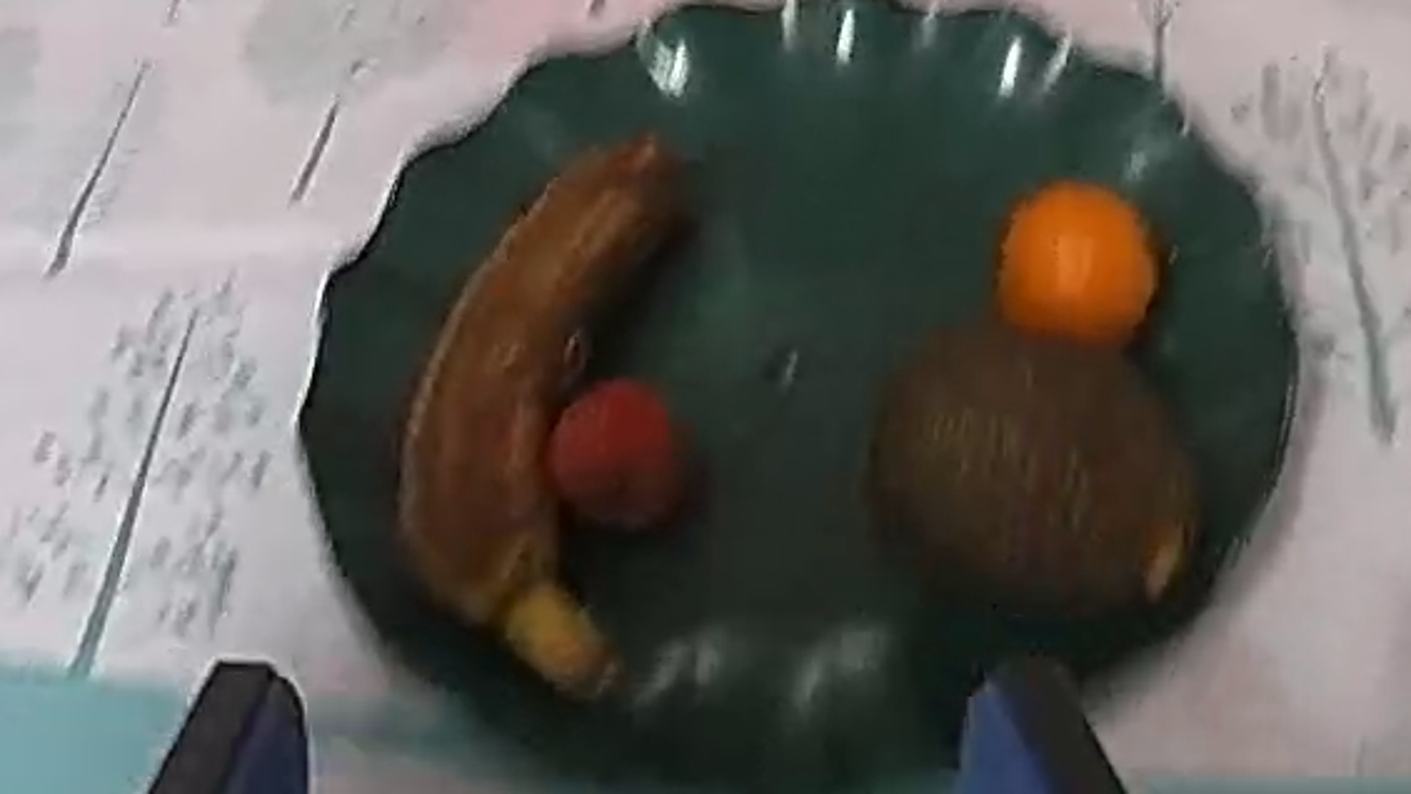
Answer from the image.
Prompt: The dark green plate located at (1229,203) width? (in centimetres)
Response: Around 24 cm across.

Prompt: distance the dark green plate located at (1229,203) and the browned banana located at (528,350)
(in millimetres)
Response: That's roughly 174 mm.

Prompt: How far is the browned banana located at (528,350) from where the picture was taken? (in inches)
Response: Estimated at 14 in.

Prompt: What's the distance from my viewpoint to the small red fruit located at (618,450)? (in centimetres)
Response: It's 34 cm away.

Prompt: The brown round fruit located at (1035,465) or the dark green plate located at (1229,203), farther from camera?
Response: That's the dark green plate.

